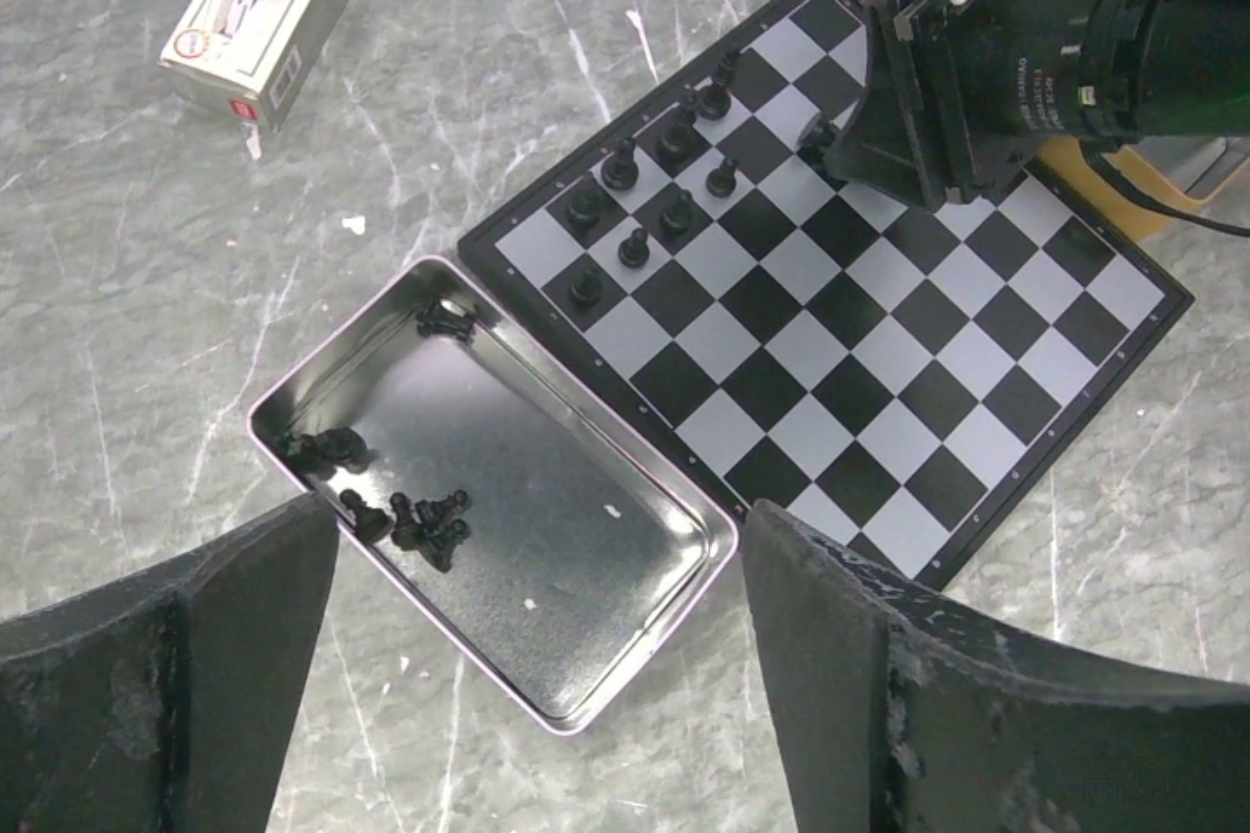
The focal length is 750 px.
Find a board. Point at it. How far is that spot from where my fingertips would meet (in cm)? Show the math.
Where the fingertips would meet: pixel (536, 509), depth ≈ 14.9 cm
Board: pixel (863, 351), depth ≈ 37.8 cm
Ahead = object depth - fingertip depth = 37.8 - 14.9 = 22.9 cm
Right of the fingertips ≈ 15.6 cm
Down from the fingertips ≈ -5.3 cm
Total distance = √(ahead² + right² + down²) = √(22.9² + 15.6² + (-5.3)²) = 28.2 cm
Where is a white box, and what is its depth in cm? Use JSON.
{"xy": [245, 44], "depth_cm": 37.4}
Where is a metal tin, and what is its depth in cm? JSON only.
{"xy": [592, 556], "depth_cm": 35.7}
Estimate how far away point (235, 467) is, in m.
0.36
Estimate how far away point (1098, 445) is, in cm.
39.4
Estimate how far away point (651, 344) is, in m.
0.37
